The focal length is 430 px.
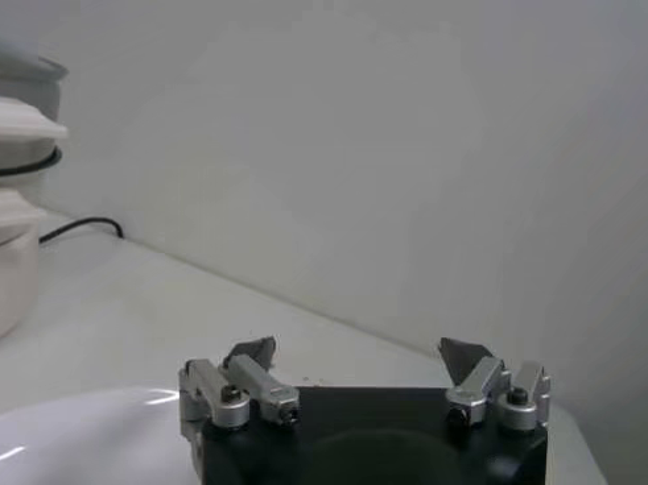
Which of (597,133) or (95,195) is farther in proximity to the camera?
(95,195)

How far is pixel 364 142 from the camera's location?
503 mm

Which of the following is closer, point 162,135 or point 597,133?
point 597,133

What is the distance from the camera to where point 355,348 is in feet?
1.692

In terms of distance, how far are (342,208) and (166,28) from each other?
1.049 feet

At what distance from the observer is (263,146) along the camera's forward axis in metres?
0.543

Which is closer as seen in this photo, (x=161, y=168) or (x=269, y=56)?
(x=269, y=56)

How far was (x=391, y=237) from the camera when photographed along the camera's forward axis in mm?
519

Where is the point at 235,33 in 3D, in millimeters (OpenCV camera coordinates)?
(-107, -253, 527)

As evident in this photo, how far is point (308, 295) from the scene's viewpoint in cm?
56.9

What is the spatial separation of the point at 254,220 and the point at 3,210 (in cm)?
30.8

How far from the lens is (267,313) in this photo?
1.767 feet

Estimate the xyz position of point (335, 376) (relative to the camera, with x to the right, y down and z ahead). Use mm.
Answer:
(13, 140, 449)

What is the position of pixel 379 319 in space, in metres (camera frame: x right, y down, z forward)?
(0.071, 0.098, 0.548)

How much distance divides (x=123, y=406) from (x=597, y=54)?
52.0 cm

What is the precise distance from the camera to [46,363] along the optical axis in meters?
0.354

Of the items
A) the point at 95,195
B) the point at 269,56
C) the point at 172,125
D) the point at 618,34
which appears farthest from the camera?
the point at 95,195

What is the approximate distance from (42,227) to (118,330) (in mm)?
274

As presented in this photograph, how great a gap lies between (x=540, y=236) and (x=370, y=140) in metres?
0.219

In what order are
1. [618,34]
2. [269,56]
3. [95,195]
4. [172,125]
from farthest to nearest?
[95,195] > [172,125] > [269,56] > [618,34]

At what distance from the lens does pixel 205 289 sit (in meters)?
0.550

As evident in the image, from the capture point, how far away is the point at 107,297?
1.552 ft

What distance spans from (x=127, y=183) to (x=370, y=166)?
344mm
